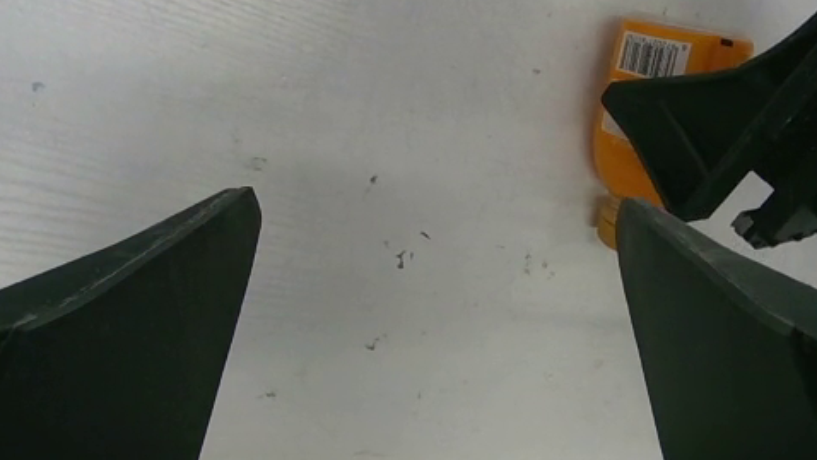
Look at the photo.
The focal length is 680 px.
Q: Do you need to move left to be aligned with the orange bottle seen at (652, 48)?
A: No.
Q: Please estimate how far the orange bottle seen at (652, 48) lies ahead of the gripper tips along its pointing axis. Measure in m.
A: 0.141 metres.
